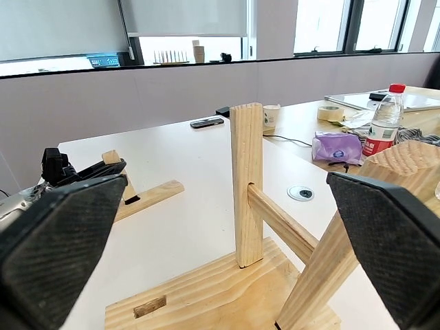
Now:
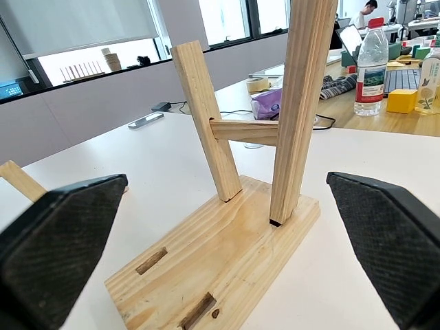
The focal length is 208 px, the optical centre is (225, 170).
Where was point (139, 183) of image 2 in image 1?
[175, 196]
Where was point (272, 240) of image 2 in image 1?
out of view
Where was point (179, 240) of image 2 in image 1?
[180, 295]
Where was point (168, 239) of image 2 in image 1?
[172, 287]
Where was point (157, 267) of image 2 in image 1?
[150, 318]
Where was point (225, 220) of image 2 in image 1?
[231, 292]
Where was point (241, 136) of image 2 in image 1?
[273, 224]
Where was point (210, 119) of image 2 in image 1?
[250, 184]
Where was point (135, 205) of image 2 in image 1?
[162, 222]
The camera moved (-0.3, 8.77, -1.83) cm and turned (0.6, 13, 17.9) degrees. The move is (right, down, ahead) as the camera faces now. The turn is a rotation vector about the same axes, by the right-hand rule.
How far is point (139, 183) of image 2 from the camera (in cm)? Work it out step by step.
Match in image 1: (175, 196)
Lens distortion: small
With the camera's turn undone = (175, 196) rotated by (-0.6, -13, -17.9) degrees = (134, 223)
Shift in y = 223 - 183 = 40 px
Pixels from centre = 223 - 170 = 53 px
Depth = (focal length * move down - pixels from centre * move ahead) / shift = (208 * 8.77 - 53 * (-1.83)) / 40 = (1824.16 - (-96.99)) / 40 = 1921.15 / 40 = 48.0 cm
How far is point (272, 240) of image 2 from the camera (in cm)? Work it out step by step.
Match in image 1: out of view, so can't triangulate
Depth: about 23.3 cm
